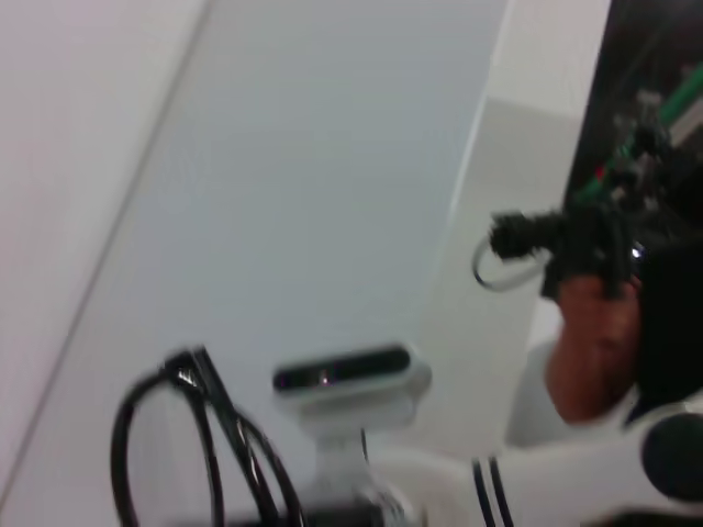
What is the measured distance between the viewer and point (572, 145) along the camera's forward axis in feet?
7.125

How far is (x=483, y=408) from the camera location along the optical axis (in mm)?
1958

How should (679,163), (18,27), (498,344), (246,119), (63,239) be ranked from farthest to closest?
(498,344)
(679,163)
(246,119)
(63,239)
(18,27)

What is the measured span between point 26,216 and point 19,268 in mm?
52

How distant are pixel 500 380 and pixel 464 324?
0.193 m

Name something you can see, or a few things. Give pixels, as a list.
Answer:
- glasses (213, 466)

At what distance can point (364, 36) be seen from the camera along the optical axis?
0.895 m

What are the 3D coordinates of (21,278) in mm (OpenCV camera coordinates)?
(-314, 11, 657)

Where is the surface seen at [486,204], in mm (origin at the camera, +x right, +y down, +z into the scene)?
(446, -196, 2108)

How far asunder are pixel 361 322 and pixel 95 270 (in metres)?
0.323

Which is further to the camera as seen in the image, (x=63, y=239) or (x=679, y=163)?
(x=679, y=163)

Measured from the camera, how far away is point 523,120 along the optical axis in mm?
2186

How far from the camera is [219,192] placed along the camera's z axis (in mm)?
836

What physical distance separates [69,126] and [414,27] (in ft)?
1.542

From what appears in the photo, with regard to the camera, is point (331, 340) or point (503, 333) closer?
point (331, 340)

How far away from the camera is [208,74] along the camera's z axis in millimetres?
874

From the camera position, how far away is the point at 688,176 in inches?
57.40

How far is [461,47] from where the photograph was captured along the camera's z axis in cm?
89.9
